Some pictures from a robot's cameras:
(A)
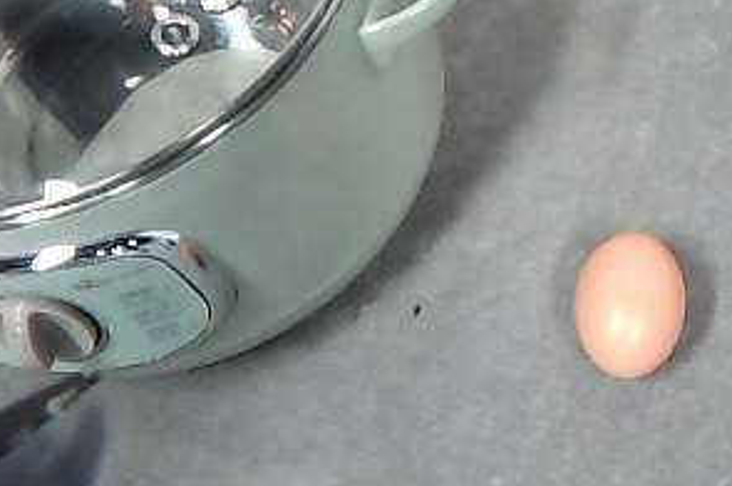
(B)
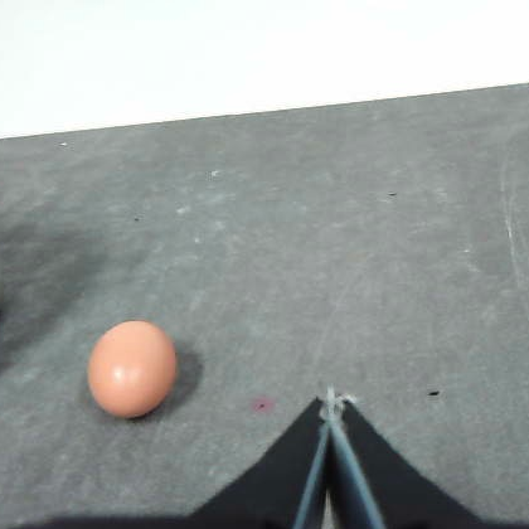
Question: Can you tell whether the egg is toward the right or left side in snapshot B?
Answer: left

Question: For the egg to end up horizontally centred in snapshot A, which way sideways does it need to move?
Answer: left

